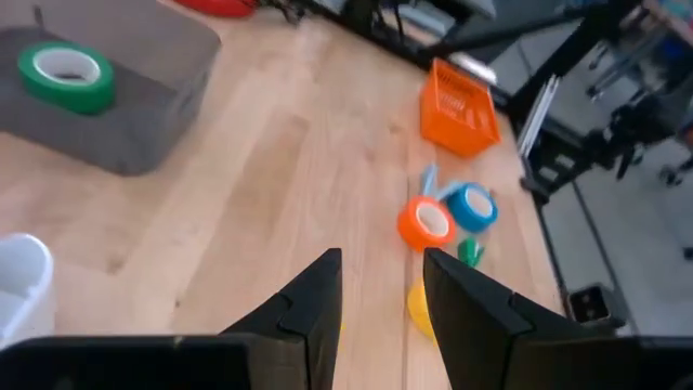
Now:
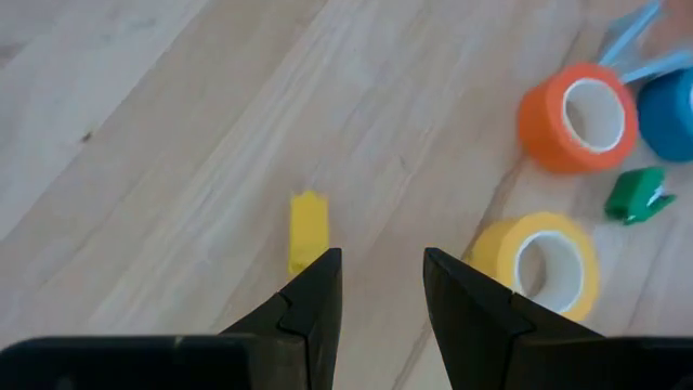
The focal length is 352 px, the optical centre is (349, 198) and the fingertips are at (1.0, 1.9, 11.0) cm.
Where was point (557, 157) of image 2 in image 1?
[425, 244]
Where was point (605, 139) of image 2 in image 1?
[442, 229]
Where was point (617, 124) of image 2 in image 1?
[444, 220]
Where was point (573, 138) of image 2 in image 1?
[428, 232]
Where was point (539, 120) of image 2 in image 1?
[410, 227]
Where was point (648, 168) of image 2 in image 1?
[467, 238]
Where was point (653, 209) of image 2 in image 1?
[478, 256]
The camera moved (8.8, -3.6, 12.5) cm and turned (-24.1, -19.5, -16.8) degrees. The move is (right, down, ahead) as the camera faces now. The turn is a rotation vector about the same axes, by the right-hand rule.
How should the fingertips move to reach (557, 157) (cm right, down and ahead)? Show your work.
In image 1: (425, 244)
Lens distortion: small
Corrected for the turn = (425, 244) rotated by (24.1, 19.5, 16.8) degrees = (573, 133)
Parallax in y = 133 - 157 = -24 px
Pixels from centre = 133 - 198 = -65 px
Depth = (focal length · move down - pixels from centre · move ahead) / parallax = (352 · (-3.6) - (-65) · 12.5) / (-24) = (-1267.2 - (-812.5)) / (-24) = -454.7 / (-24) = 18.9 cm
Right of the camera = (x - centre x) · depth / focal length = (557 - 349) · 18.9 / 352 = 11.2 cm
Down from the camera = (y - centre y) · depth / focal length = (157 - 198) · 18.9 / 352 = -2.2 cm
From the fingertips = (right, down, depth) - fingertips = (11.2, -2.2, 18.9) - (1.0, 1.9, 11.0) = (10.2, -4.1, 7.9) cm
Between the fingers? no
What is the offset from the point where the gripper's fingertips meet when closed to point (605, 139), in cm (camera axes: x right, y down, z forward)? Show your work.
In image 1: (442, 229)
Lens distortion: small, but the point shifts too little to triangulate reliably
Depth ≈ 20.1 cm
Right of the camera ≈ 14.9 cm
Down from the camera ≈ -3.4 cm
From the fingertips = (right, down, depth) - fingertips = (14.9, -3.4, 20.1) - (1.0, 1.9, 11.0) = (13.9, -5.3, 9.1) cm
Between the fingers? no
